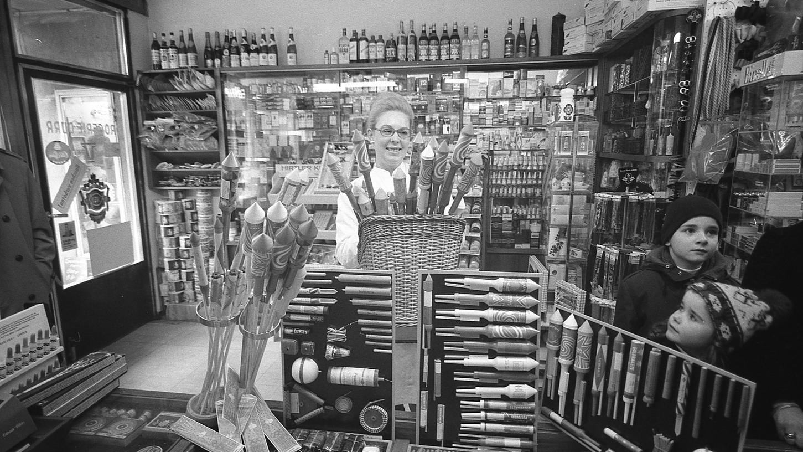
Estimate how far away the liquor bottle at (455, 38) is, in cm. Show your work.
Edges: (455, 22), (455, 60)
Actual span ≈ 38.9 cm
Apparent span = 60 − 22 = 38 px
Focal length ≈ 440 px
Distance = focal length × actual span ÷ apparent span = 440 × 38.9 ÷ 38 = 450.4 cm
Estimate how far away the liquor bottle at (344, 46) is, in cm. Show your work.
Edges: (343, 28), (343, 64)
Actual span ≈ 39.1 cm
Apparent span = 64 − 28 = 36 px
Distance = focal length × actual span ÷ apparent span = 440 × 39.1 ÷ 36 = 477.9 cm
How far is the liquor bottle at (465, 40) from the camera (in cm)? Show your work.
Edges: (465, 25), (465, 59)
Actual span ≈ 36.2 cm
Apparent span = 59 − 25 = 34 px
Distance = focal length × actual span ÷ apparent span = 440 × 36.2 ÷ 34 = 468.5 cm
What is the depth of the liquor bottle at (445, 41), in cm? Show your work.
Edges: (444, 23), (444, 60)
Actual span ≈ 38.6 cm
Apparent span = 60 − 23 = 37 px
Distance = focal length × actual span ÷ apparent span = 440 × 38.6 ÷ 37 = 459.0 cm
